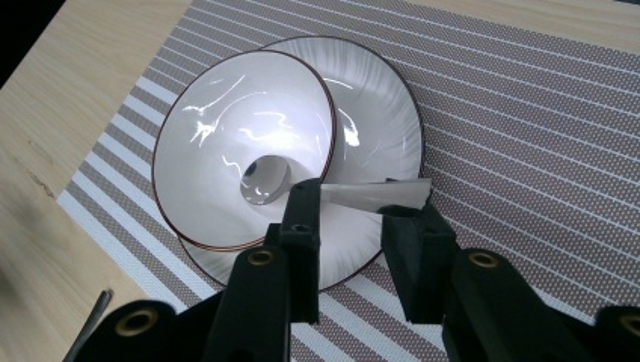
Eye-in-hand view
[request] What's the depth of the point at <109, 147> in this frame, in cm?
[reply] roughly 31.9 centimetres
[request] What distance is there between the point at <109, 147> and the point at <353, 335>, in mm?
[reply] roughly 286 millimetres
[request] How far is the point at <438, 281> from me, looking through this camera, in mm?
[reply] roughly 77 millimetres
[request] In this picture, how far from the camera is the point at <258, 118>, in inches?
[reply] roughly 8.4 inches
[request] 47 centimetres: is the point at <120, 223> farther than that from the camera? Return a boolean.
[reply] false
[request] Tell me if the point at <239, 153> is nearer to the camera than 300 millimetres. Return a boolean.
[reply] true
